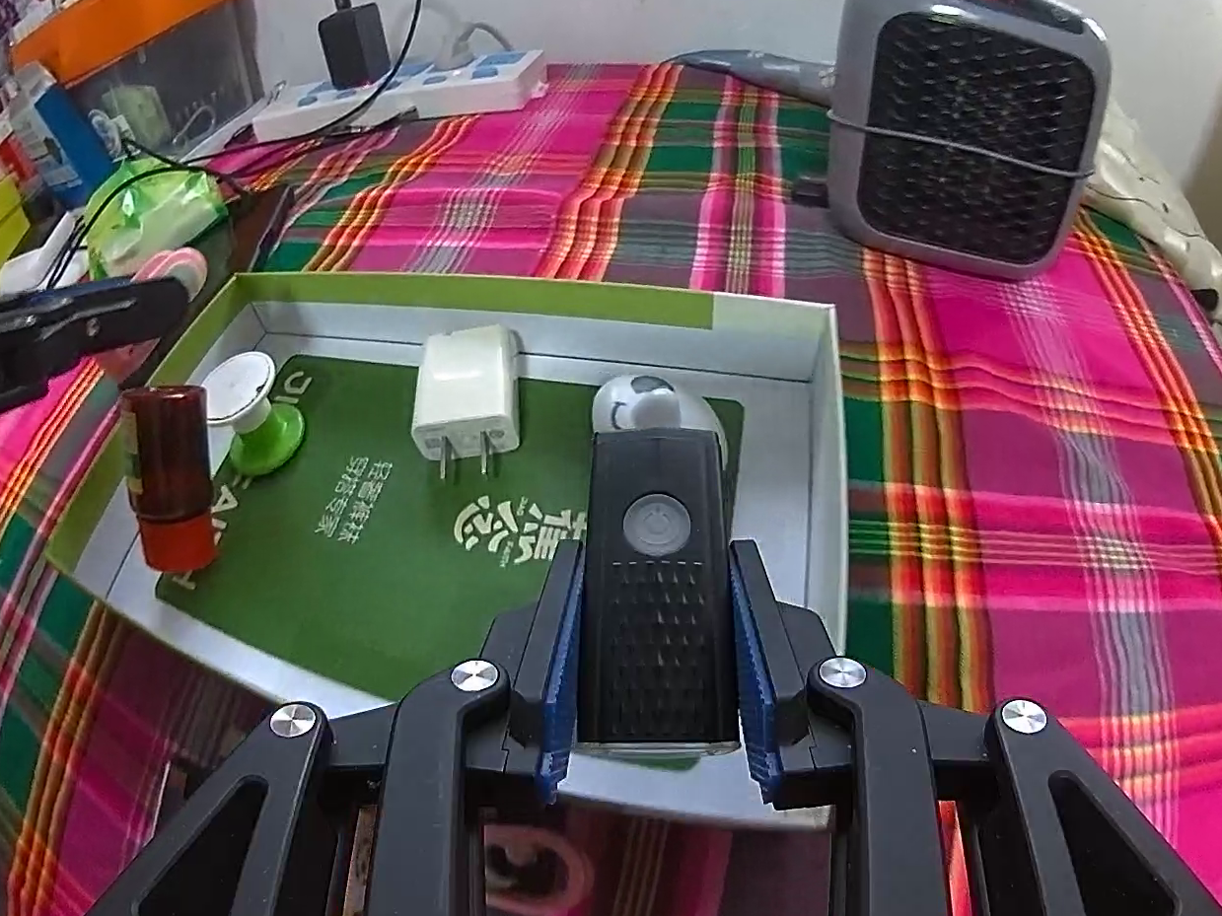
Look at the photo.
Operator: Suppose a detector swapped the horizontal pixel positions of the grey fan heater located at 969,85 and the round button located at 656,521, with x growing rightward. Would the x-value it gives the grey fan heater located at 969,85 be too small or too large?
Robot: too small
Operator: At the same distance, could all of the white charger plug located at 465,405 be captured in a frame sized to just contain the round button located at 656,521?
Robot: no
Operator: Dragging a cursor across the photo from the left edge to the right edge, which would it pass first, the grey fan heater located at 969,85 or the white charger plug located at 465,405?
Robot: the white charger plug
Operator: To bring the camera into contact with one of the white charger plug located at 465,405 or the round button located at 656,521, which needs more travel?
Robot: the white charger plug
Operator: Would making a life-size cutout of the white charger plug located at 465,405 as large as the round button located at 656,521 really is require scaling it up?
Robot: no
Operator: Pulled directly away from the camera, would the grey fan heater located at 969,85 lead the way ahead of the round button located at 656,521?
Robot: yes
